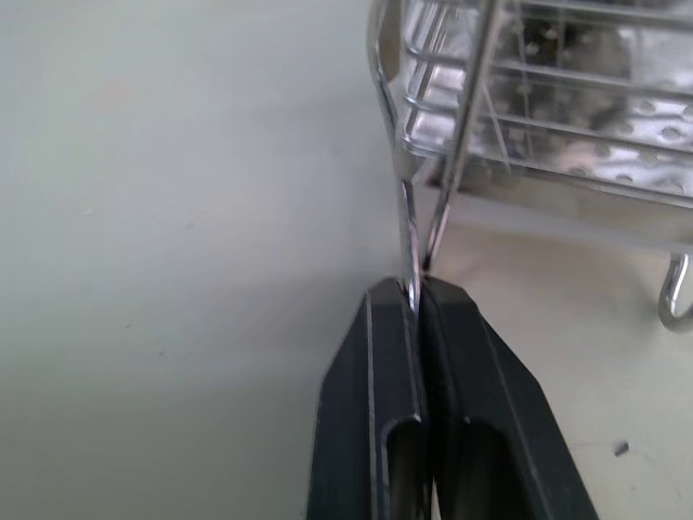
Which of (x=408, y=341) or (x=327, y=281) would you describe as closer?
(x=408, y=341)

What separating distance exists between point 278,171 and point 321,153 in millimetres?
14

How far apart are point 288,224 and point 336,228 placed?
0.014m

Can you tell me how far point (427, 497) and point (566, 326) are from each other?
0.057 metres

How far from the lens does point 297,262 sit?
4.37 inches

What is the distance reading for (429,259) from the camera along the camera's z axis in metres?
0.104

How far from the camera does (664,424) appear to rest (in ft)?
0.292

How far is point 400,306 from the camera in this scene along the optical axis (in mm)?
76

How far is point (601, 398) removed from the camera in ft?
0.302

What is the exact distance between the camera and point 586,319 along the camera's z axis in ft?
0.328

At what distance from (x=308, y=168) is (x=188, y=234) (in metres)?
0.038

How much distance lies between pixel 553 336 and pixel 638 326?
2.1cm

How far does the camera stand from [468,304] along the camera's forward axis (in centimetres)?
7.5

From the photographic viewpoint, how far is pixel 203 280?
0.365 feet

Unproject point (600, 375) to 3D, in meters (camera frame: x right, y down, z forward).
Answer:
(0.058, 0.026, 0.094)

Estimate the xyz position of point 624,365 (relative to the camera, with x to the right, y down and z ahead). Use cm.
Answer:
(6.4, 2.4, 9.5)

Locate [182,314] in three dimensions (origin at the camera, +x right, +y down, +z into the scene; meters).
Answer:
(-0.040, 0.014, 0.107)

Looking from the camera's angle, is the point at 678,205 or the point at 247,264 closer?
the point at 678,205

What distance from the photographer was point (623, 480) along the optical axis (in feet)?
0.276
